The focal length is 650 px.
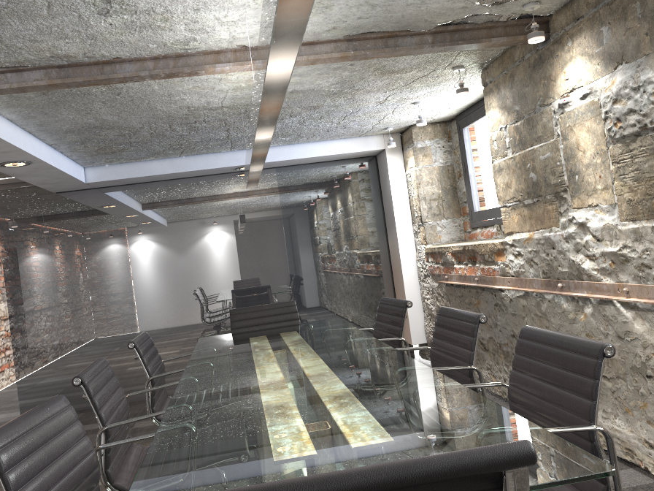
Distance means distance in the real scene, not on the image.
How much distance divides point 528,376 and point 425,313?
3.93 meters

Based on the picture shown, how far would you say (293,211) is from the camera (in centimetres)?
622

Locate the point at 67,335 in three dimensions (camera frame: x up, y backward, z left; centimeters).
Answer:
(-82, -592, 239)

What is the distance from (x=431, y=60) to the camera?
367cm

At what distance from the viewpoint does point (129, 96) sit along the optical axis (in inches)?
140

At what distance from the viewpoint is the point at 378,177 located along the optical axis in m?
6.35

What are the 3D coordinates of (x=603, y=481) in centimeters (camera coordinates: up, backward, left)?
(-58, -162, -68)

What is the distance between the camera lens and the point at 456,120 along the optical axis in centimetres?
555

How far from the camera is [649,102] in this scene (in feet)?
8.23

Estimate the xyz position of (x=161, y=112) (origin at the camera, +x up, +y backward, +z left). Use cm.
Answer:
(83, -403, 104)

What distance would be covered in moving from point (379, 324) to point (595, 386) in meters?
2.21

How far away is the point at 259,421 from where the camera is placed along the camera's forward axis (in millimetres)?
1822

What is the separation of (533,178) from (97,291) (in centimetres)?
413

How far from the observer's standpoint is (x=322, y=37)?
301 cm

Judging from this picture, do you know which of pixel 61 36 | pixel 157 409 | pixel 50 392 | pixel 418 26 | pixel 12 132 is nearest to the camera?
pixel 61 36

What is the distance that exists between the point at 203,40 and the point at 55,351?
161 inches

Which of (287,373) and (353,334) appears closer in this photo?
(287,373)

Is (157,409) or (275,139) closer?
(157,409)

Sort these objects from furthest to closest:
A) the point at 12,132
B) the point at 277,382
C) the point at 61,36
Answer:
the point at 12,132 > the point at 61,36 > the point at 277,382

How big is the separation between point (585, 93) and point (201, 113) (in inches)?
92.8

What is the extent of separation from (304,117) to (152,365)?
7.30ft

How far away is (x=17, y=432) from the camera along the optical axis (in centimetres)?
161
